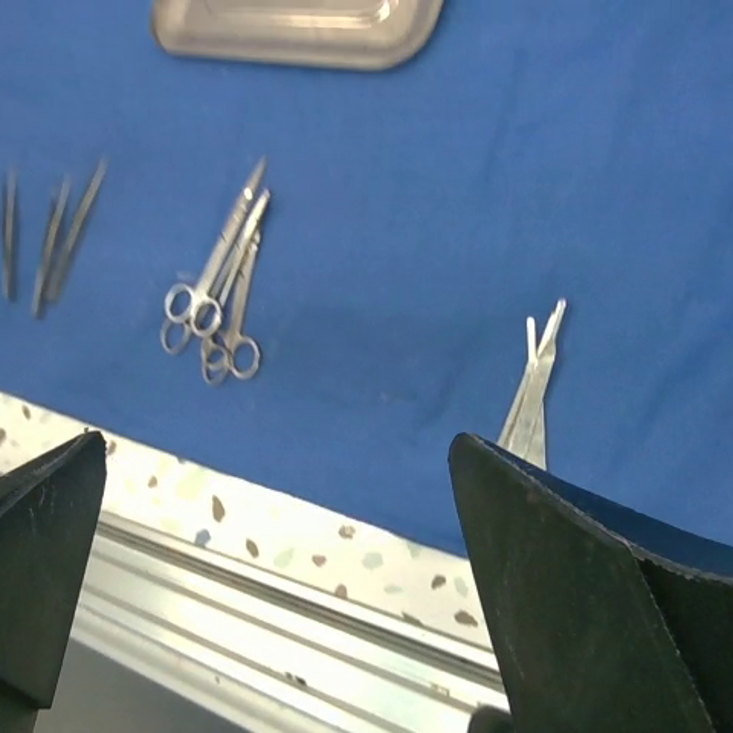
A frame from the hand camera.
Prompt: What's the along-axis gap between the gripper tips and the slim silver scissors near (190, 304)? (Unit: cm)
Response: 24.6

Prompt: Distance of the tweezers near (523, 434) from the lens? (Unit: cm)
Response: 33.5

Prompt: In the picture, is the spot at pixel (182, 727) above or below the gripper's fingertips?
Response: Below

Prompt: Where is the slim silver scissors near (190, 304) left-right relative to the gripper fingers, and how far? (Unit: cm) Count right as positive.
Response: -6.8

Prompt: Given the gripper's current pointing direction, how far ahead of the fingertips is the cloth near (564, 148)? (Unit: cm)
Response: 23.1

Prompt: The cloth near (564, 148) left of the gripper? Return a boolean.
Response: False

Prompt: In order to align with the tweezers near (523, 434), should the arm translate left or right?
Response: right

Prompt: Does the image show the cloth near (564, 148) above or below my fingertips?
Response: Above

